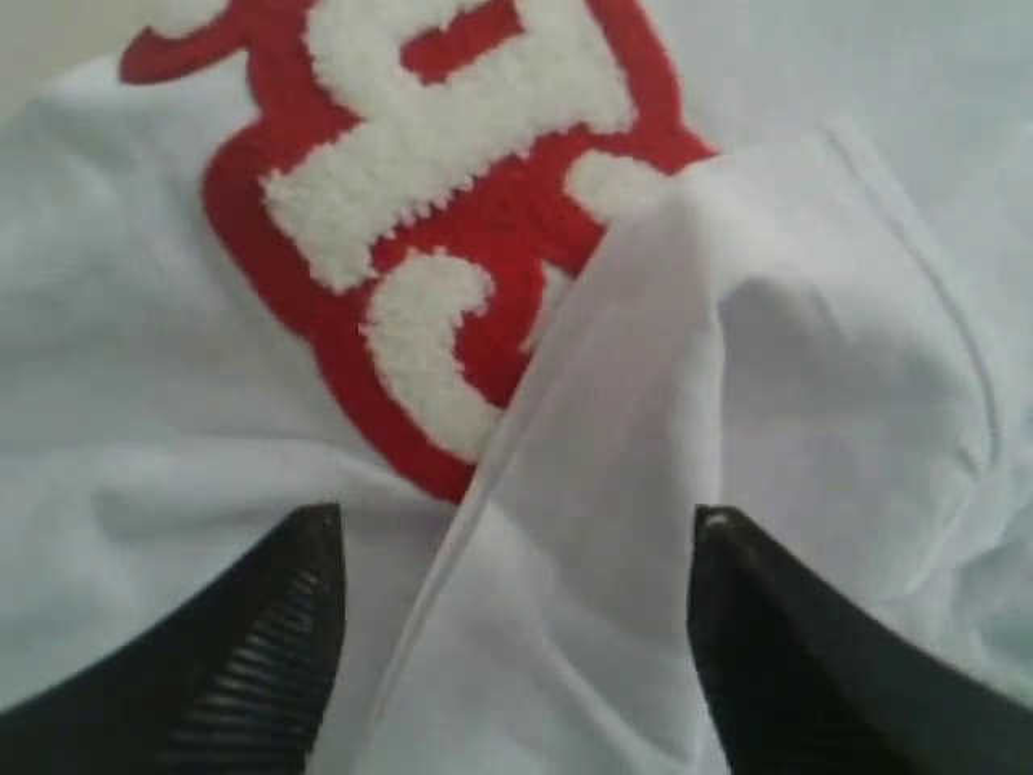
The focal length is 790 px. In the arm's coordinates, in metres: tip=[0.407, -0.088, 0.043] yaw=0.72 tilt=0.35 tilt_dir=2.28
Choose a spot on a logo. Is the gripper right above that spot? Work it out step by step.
Logo: at (438, 180)
Going straight down, the gripper lands at: (520, 509)
Error right in the image ≈ -0.015 m
Error up in the image ≈ 0.062 m
Image right, in the arm's axes = (cos(yaw), sin(yaw)) = (cos(0.72), sin(0.72)) = (0.752, 0.659)
Image up, in the arm's axes = (-sin(yaw), cos(yaw)) = (-0.659, 0.752)
Move = error right × image right + error up × image up = -0.015 × (0.752, 0.659) + 0.062 × (-0.659, 0.752) = (-0.052, 0.037) m
New position = tip + move = (0.407, -0.088) + (-0.052, 0.037) = (0.355, -0.051) m
Distance to move = √((-0.052)² + 0.037²) = 0.064 m
Lined up (within 0.02 m)? 0.064 ≥ 0.02, so no
